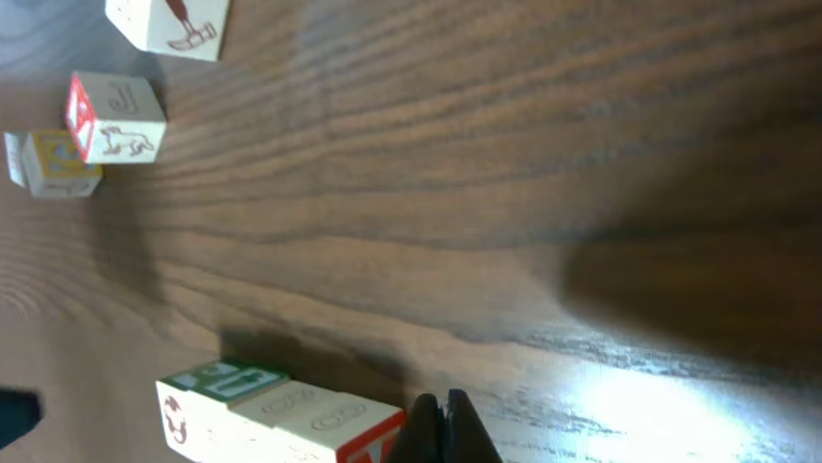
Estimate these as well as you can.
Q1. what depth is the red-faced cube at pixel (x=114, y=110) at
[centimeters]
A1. Estimated at 21.1cm.

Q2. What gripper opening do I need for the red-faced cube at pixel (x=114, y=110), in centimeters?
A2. 4.4cm

